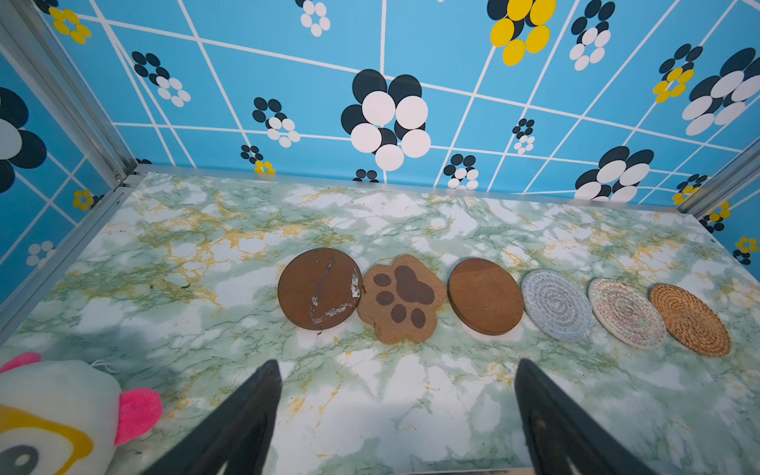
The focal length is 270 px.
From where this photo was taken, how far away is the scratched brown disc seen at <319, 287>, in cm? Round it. 36 centimeters
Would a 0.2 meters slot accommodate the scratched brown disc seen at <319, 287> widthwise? Yes
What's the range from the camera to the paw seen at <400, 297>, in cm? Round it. 37 centimeters
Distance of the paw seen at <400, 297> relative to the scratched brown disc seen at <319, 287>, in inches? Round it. 4 inches
